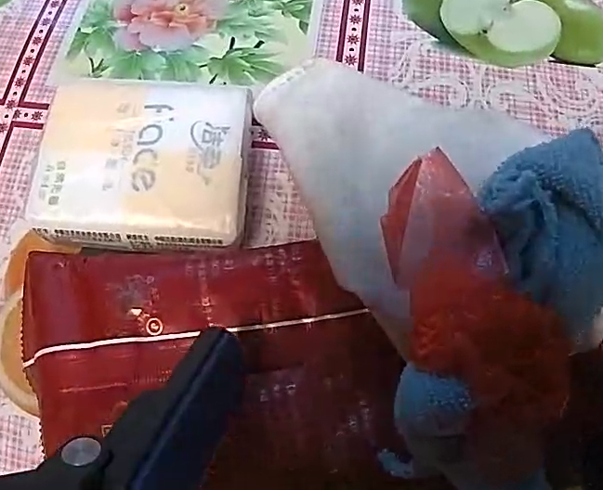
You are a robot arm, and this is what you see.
Say the depth of the red-and-blue stuffed toy located at <498, 314>. A rough figure will do. Write numbers in words.
Answer:
Four inches
Guess how far the spot at <186, 362> is from the lens. A rough figure will do. Write numbers in words.
Answer:
Four inches
Estimate the distance from the camera to the spot at <89, 423>. A rough figure will do. Write numbers in words.
Answer:
Five inches
What distance separates the red-and-blue stuffed toy located at <498, 314> from the spot at <186, 362>? A rough figure will do. Write numbers in words.
Answer:
Two inches
how far the spot at <429, 380> from the spot at <57, 156>
A rough figure will do. Write numbers in words.
Answer:
Five inches
Am I right that the spot at <58, 281> is closer to the camera than the spot at <563, 58>, or not? (Y/N)
Answer:
Y
The spot at <429, 380> and the spot at <57, 156>: which is further from the camera?
Answer:
The spot at <57, 156>
So how far is the spot at <563, 58> from the spot at <89, 423>? A rough figure will do. Write numbers in words.
Answer:
Eight inches
